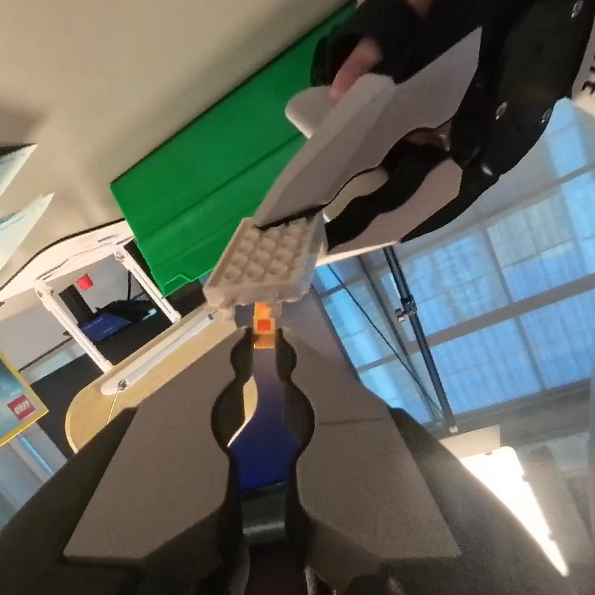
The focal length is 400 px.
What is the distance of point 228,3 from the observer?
0.220 metres

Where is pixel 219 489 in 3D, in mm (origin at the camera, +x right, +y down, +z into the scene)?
(-15, 36, 69)

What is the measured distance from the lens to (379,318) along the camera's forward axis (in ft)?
9.996

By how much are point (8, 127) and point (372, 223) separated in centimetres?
17.1

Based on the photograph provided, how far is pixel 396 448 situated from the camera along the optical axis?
0.082 meters

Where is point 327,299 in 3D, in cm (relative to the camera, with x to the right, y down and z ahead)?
(20.8, 4.8, 309.7)

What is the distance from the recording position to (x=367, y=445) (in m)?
0.082

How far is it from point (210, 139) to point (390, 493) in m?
0.318

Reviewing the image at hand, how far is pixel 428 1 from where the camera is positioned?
190 millimetres

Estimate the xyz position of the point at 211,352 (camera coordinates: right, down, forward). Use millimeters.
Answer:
(-25, 17, 115)

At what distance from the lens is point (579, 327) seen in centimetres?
278.4

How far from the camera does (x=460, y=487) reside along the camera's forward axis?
2.88 inches

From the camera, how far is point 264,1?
24.1 centimetres

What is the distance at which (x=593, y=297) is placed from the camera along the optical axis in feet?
8.951
